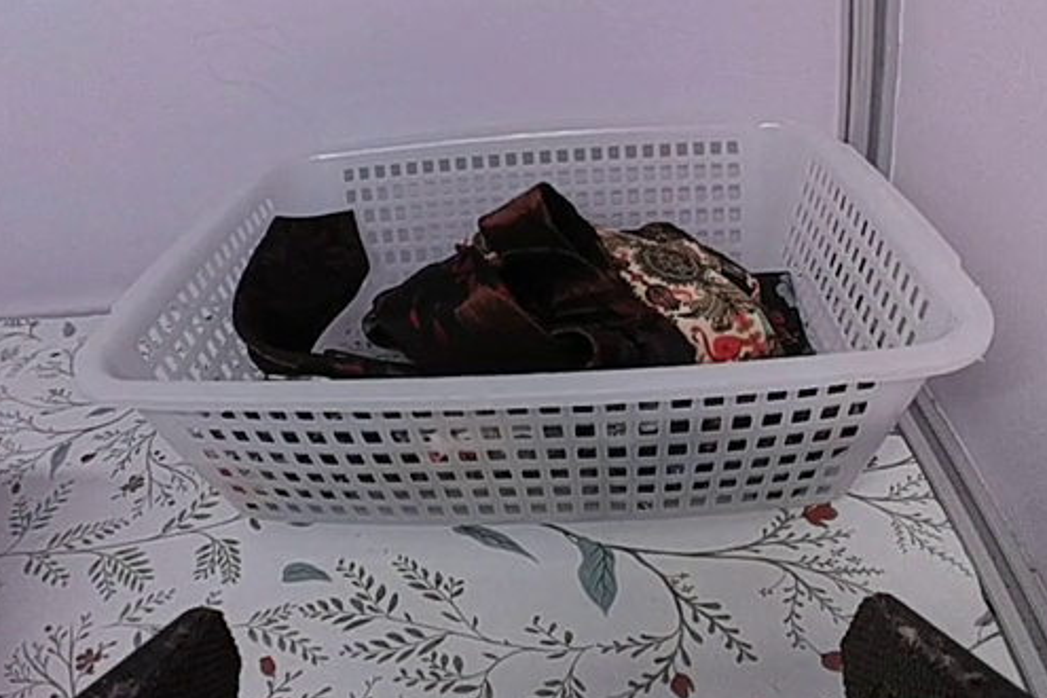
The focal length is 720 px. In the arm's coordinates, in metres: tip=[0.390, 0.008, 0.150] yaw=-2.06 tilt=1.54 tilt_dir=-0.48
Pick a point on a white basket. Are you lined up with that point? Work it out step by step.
White basket: at (686, 441)
Going straight down, the gripper lands: below the picture
Error right in the picture ≈ 0.042 m
Error up in the picture ≈ 0.125 m
Picture right, in the arm's axes = (cos(yaw), sin(yaw)) = (cos(-2.06), sin(-2.06)) = (-0.470, -0.883)
Picture up, in the arm's axes = (-sin(yaw), cos(yaw)) = (0.883, -0.470)
Move = error right * picture right + error up * picture up = 0.042 * (-0.470, -0.883) + 0.125 * (0.883, -0.470) = (0.091, -0.096) m
Target = tip + move = (0.390, 0.008) + (0.091, -0.096) = (0.481, -0.088) m
Length of the move = sqrt(0.091^2 + (-0.096)^2) = 0.132 m
Lined up (within 0.02 m)? 0.132 >= 0.02, so no
